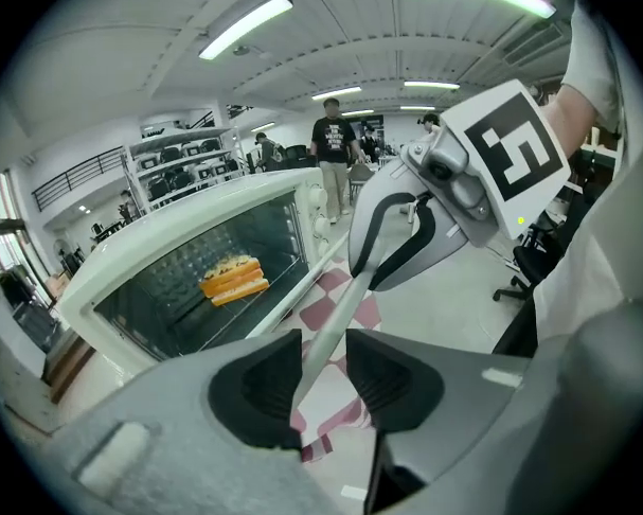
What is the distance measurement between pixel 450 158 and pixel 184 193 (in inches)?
115.65

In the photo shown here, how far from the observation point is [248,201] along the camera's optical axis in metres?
0.19

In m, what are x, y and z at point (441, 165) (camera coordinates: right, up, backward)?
(0.079, 0.060, -0.081)

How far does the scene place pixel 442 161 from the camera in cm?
7.8

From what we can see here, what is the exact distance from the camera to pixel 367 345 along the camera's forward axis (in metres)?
0.08

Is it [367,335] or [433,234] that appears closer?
[367,335]

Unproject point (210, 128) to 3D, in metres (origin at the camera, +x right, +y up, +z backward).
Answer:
(-1.840, 2.108, -1.858)

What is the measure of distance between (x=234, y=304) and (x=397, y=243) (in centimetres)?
192.2

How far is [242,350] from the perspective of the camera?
2.58 inches

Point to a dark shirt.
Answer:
(332, 145)

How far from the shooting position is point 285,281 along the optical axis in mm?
330

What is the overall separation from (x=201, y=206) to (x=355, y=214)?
0.16 meters

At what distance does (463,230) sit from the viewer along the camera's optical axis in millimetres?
104

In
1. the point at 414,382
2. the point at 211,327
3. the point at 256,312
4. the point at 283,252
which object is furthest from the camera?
the point at 283,252

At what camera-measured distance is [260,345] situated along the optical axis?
0.242 ft

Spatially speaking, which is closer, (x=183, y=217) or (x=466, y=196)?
(x=466, y=196)

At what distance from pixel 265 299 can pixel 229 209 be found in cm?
18.4

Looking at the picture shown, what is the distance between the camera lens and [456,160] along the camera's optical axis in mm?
73
